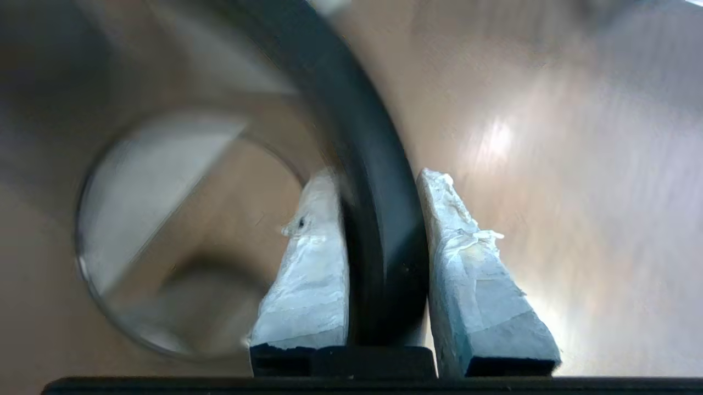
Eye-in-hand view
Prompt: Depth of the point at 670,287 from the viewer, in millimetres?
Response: 760 mm

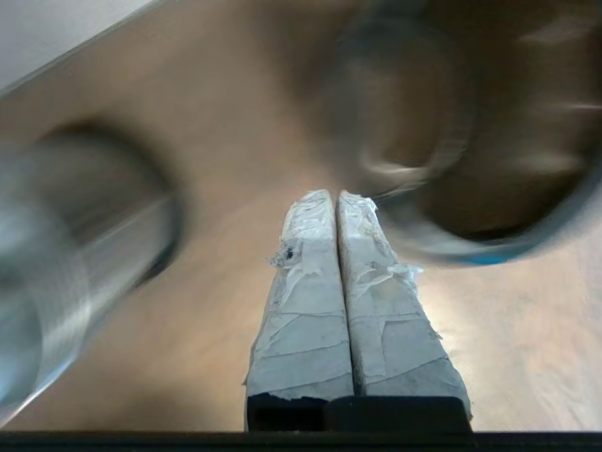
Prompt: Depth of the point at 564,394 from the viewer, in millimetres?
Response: 748 mm

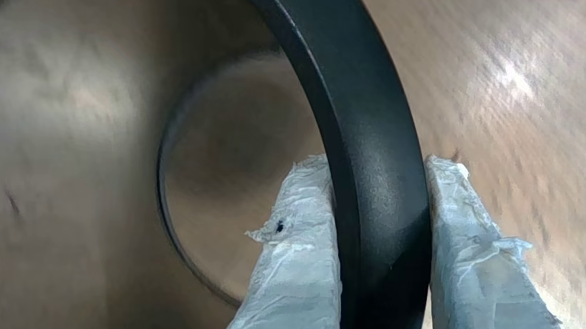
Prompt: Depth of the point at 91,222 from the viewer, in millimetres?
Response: 560 mm

